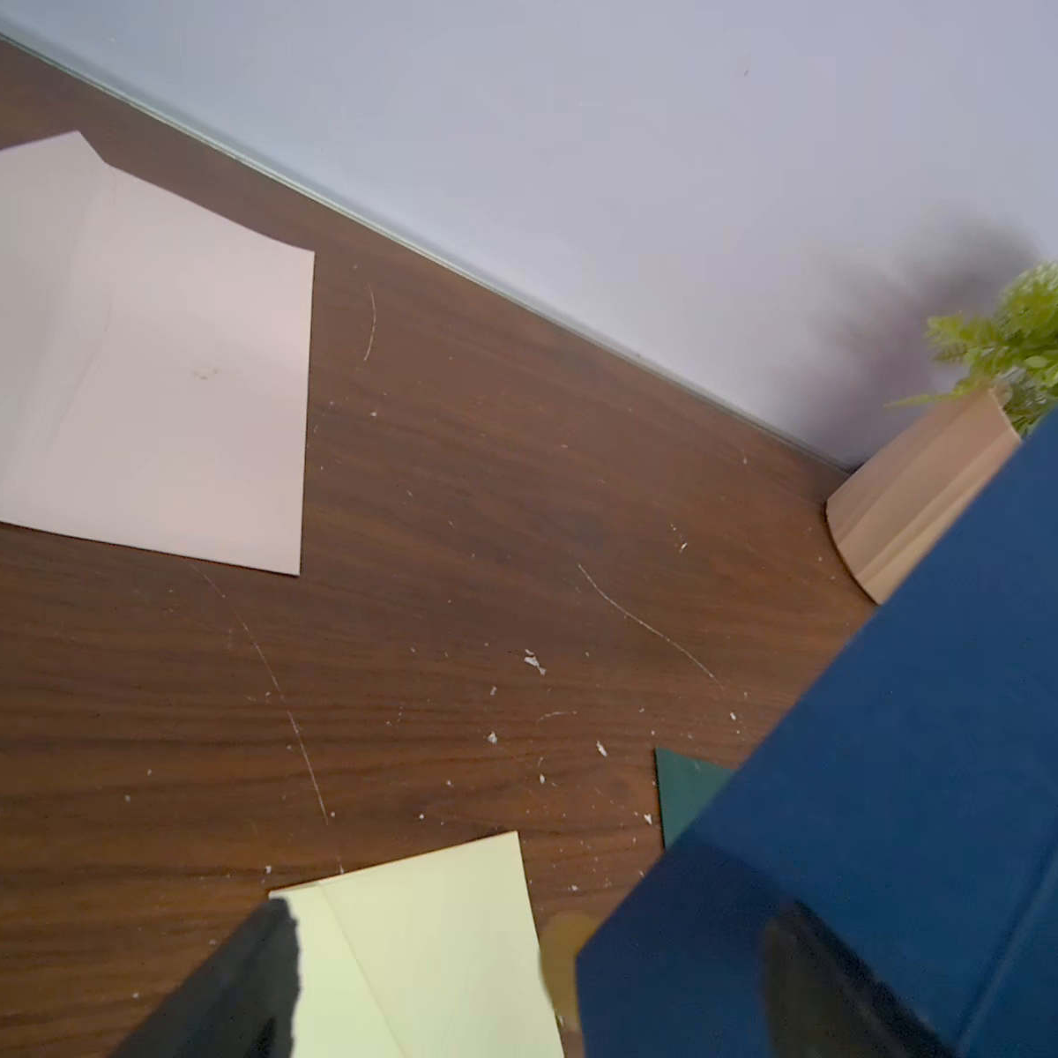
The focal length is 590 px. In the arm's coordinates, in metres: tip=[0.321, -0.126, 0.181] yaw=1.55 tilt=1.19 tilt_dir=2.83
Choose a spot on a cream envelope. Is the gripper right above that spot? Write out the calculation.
Cream envelope: pixel (116, 310)
Going straight down, the gripper lands at: (258, 980)
Error right in the picture ≈ -0.130 m
Error up in the picture ≈ 0.250 m
Picture right, in the arm's axes = (cos(yaw), sin(yaw)) = (cos(1.55), sin(1.55)) = (0.021, 1.000)
Picture up, in the arm's axes = (-sin(yaw), cos(yaw)) = (-1.000, 0.021)
Move = error right × picture right + error up × picture up = -0.130 × (0.021, 1.000) + 0.250 × (-1.000, 0.021) = (-0.253, -0.125) m
Target = tip + move = (0.321, -0.126) + (-0.253, -0.125) = (0.068, -0.251) m
Length of the move = √((-0.253)² + (-0.125)²) = 0.282 m
Lined up (within 0.02 m)? 0.282 ≥ 0.02, so no
